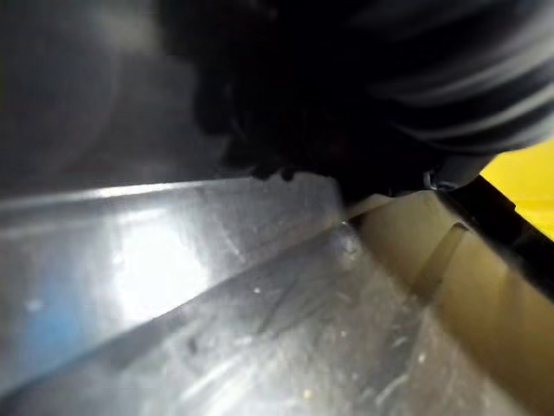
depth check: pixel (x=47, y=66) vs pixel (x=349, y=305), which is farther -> pixel (x=349, y=305)
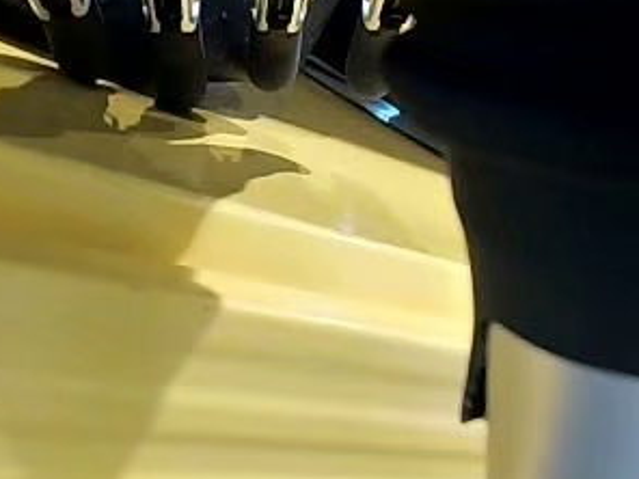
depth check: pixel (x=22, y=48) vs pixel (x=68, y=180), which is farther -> pixel (x=22, y=48)
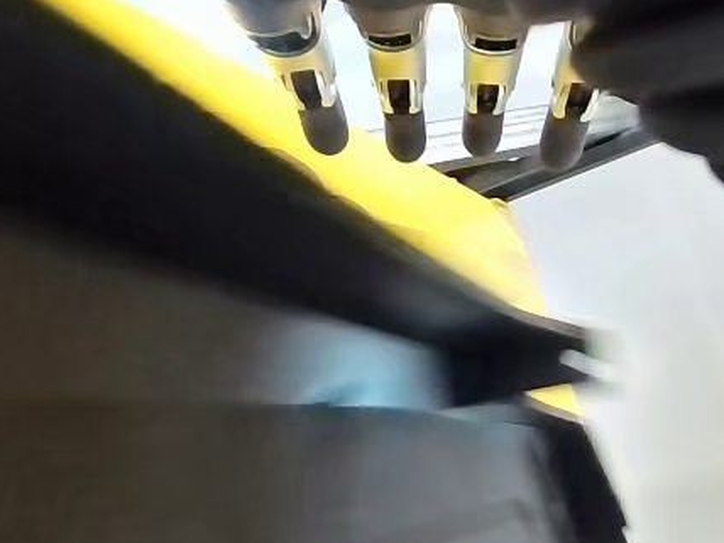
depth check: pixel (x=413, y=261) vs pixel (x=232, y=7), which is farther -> pixel (x=413, y=261)
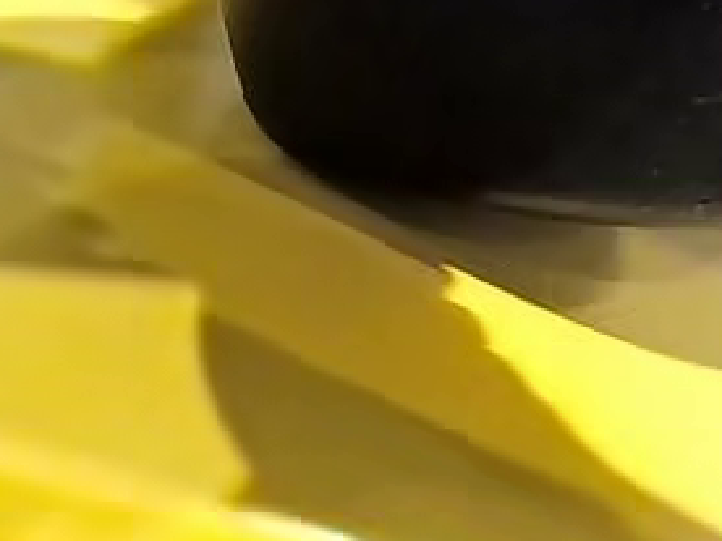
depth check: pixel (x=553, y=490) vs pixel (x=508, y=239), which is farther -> pixel (x=508, y=239)
